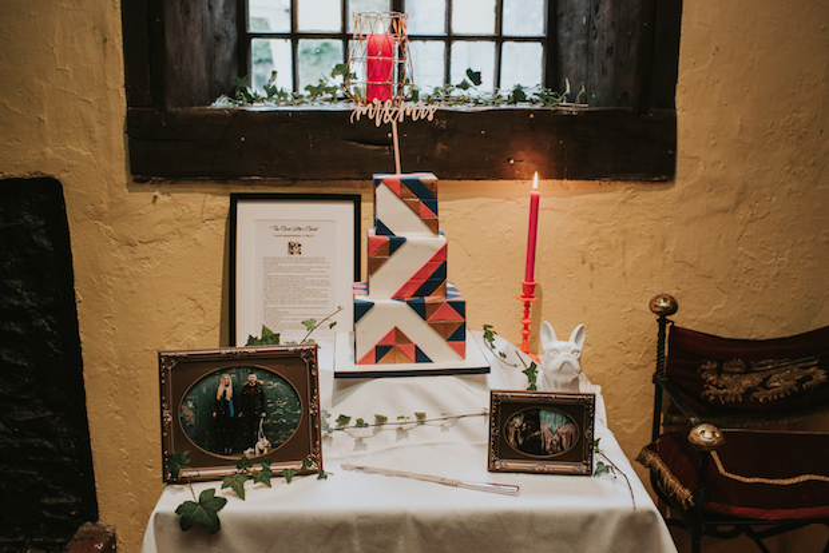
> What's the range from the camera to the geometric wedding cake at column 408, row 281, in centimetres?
165.5 centimetres.
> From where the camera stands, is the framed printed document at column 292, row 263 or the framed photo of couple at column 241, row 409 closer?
The framed photo of couple.
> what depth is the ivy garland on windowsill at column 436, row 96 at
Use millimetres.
2106 millimetres.
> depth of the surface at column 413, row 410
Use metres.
1.682 metres.
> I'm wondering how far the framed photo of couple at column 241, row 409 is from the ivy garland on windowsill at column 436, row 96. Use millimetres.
967 millimetres.
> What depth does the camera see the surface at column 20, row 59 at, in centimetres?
187.8 centimetres.
